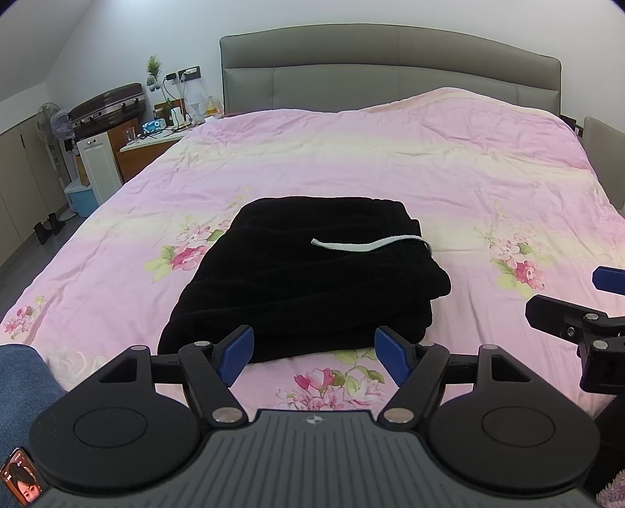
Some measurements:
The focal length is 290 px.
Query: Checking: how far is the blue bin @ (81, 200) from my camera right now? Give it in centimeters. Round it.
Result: 177 cm
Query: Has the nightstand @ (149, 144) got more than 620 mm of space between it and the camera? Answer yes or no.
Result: yes
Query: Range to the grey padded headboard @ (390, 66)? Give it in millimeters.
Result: 1129 mm
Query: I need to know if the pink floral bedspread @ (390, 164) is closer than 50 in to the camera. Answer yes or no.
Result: yes
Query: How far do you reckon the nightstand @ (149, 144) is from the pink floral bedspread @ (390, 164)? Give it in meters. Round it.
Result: 1.38 m
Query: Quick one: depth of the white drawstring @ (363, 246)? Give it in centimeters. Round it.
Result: 35 cm
